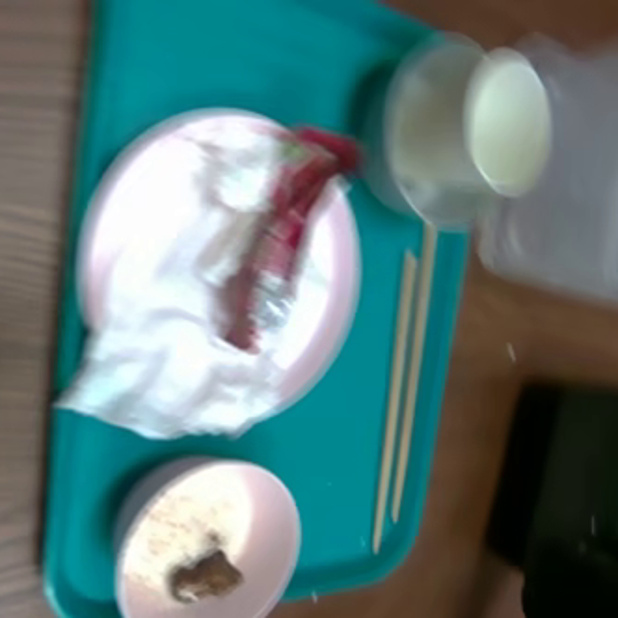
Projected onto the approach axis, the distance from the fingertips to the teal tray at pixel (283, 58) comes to 13.6 inches.
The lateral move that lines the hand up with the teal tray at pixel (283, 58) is 1.1 inches right.
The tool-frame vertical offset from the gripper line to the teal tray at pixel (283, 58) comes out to 2.5 inches up.
